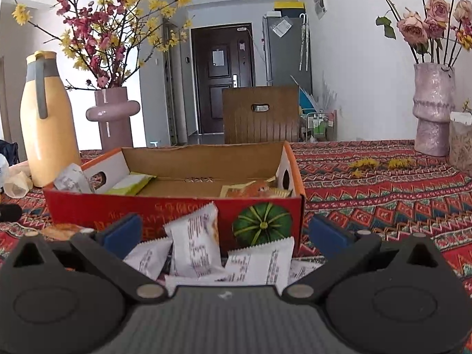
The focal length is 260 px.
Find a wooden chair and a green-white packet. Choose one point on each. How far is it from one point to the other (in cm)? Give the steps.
Wooden chair: at (260, 114), depth ≈ 125.0 cm
Green-white packet: at (131, 184), depth ≈ 41.1 cm
Difference in the image plane ≈ 41.5 cm
Depth difference = 125.0 − 41.1 = 83.9 cm
Total distance = √(difference in the image plane² + depth difference²) = √(41.5² + 83.9²) = 93.6 cm
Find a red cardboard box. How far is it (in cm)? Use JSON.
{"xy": [171, 212], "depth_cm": 24.3}
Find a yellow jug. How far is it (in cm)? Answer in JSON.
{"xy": [47, 128], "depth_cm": 44.9}
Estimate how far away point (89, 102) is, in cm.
265.7
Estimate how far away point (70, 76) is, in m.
2.735
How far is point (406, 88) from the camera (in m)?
0.838
